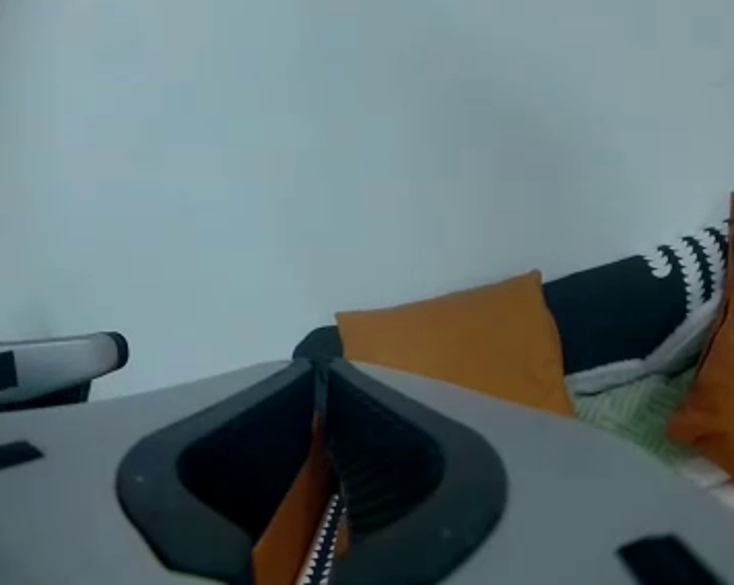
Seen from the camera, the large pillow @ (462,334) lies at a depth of 21 inches.
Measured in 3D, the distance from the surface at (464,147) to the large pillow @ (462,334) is 13 inches.
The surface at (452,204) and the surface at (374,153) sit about 7 inches from each other.
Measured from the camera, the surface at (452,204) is 23 inches away.
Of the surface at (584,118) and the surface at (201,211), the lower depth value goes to the surface at (584,118).
